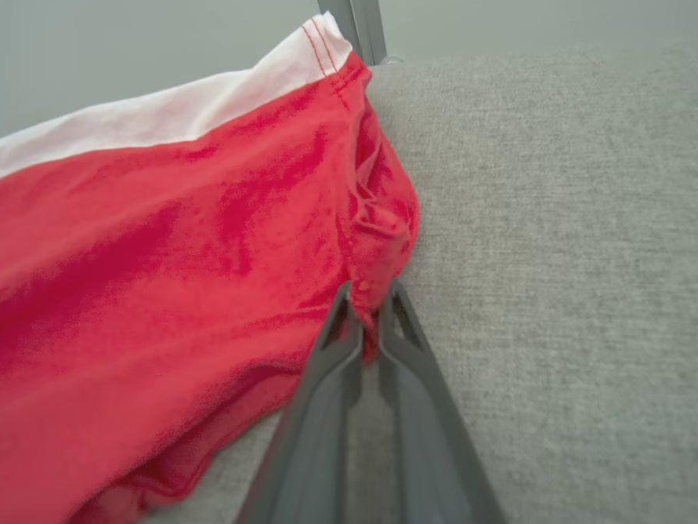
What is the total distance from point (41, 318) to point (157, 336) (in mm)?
40

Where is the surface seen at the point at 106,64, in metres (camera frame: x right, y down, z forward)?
(-0.380, -0.309, 0.603)

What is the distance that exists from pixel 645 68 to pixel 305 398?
188 millimetres

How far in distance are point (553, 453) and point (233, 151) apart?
0.143 meters

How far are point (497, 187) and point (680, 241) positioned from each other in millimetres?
51

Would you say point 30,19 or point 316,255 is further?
point 30,19

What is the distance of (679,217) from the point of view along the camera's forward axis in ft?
0.341

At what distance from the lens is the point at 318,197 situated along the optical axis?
130 mm

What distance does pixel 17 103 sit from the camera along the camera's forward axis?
71.7 centimetres

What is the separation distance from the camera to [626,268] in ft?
0.321

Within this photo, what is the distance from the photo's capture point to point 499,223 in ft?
0.379

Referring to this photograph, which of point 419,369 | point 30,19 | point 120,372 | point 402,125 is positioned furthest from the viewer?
point 30,19

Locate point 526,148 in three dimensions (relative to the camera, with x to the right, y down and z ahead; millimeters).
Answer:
(63, -40, 135)

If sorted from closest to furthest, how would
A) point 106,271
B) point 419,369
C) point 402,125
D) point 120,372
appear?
point 419,369 < point 120,372 < point 106,271 < point 402,125

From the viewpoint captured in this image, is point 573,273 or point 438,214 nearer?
point 573,273

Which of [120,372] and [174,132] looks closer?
[120,372]

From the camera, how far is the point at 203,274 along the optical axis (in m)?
0.118

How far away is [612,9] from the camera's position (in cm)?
38.4

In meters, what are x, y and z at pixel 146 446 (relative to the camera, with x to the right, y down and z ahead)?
(-0.043, 0.040, 0.083)

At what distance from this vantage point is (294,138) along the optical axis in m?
0.147

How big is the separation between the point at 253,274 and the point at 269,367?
0.033m

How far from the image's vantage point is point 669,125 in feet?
0.421

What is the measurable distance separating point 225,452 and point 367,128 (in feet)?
0.374
